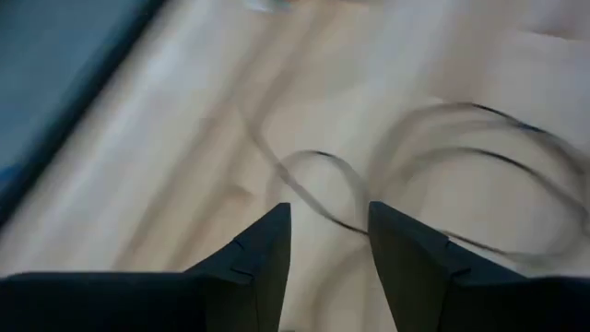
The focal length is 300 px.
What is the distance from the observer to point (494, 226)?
0.700ft

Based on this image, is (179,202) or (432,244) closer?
(432,244)

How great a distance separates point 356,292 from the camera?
21.9cm

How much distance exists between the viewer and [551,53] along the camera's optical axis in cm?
24.8

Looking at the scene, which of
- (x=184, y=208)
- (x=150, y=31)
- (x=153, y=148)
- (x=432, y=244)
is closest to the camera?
(x=432, y=244)

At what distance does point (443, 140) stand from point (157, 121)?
0.28 m

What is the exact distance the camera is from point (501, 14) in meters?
0.27

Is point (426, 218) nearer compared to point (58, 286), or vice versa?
point (58, 286)

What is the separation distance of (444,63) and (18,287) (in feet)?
1.00

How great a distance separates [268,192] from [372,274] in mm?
108

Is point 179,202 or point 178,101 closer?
point 179,202

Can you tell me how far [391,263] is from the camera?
8.3 cm

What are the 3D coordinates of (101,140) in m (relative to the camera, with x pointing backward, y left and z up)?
(-0.332, 0.220, 0.032)

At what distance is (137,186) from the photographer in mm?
299

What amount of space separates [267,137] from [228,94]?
0.237 ft

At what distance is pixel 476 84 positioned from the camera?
254 millimetres

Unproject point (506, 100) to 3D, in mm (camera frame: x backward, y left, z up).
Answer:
(-243, -172, 56)

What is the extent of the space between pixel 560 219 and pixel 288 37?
28.7cm

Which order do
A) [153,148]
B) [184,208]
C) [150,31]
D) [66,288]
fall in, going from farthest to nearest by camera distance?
1. [150,31]
2. [153,148]
3. [184,208]
4. [66,288]

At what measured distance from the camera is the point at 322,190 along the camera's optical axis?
0.25 m

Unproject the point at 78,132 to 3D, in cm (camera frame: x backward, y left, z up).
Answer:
(-33.6, 24.9, 4.2)

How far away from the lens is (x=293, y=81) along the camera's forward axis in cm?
29.9

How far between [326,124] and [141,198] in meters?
0.19
